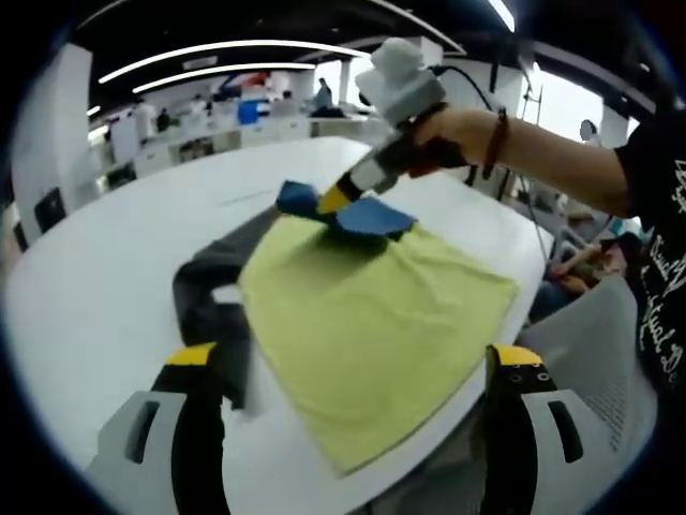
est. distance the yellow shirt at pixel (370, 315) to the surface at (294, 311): 8.8 centimetres
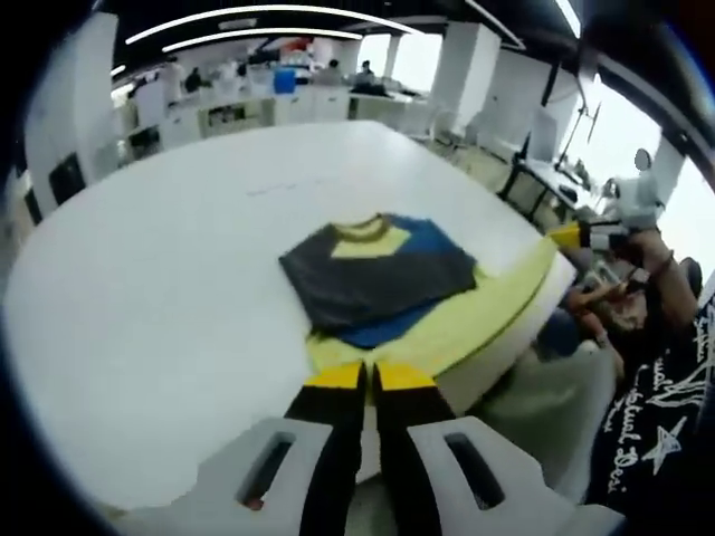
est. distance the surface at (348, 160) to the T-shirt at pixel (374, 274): 46.6 centimetres
